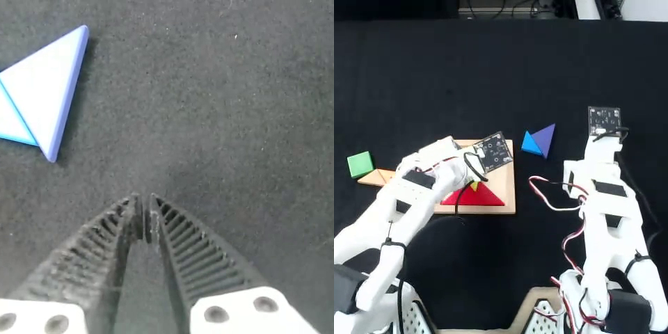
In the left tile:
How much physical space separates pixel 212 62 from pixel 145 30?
0.127ft

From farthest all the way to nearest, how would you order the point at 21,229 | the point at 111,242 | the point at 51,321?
the point at 21,229, the point at 111,242, the point at 51,321

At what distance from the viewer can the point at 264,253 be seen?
0.15 m

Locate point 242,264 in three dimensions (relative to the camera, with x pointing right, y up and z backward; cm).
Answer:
(2.2, -2.9, -9.1)

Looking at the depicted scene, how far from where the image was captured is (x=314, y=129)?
159mm

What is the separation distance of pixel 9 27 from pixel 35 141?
0.215 feet

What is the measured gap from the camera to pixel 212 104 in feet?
0.53

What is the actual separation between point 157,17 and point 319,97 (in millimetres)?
95

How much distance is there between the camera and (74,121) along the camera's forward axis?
0.519 feet

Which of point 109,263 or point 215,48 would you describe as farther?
point 215,48

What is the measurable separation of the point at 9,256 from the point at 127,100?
9.3 centimetres

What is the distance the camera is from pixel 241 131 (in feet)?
0.52

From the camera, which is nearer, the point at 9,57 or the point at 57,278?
the point at 57,278

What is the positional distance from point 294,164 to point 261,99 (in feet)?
0.12

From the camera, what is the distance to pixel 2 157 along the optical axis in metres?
0.15

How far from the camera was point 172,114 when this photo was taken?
15.9 cm

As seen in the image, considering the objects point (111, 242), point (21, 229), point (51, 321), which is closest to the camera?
point (51, 321)

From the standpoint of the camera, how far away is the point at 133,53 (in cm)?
16.4

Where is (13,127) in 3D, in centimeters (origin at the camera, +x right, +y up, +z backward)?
(-7.1, 1.8, -14.8)

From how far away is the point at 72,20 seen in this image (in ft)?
0.54

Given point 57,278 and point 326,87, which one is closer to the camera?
point 57,278

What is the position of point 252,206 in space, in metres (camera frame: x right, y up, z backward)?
(0.042, -0.019, -0.153)

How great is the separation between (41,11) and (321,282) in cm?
19.5
